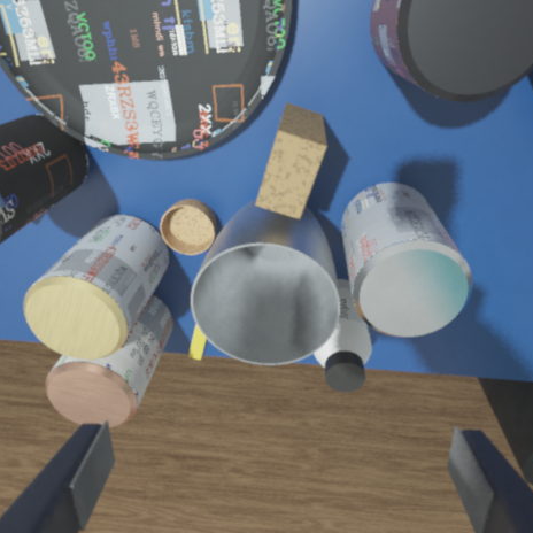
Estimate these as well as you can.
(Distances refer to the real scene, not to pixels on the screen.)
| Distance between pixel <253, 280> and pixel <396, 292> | 134 millimeters |
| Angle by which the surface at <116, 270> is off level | 90 degrees |
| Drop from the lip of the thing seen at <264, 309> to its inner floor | 115 millimeters |
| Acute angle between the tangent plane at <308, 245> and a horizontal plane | 89 degrees |
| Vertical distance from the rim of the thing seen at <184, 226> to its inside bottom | 15 millimeters |
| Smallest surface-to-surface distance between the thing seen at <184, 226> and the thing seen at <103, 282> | 9 millimeters |
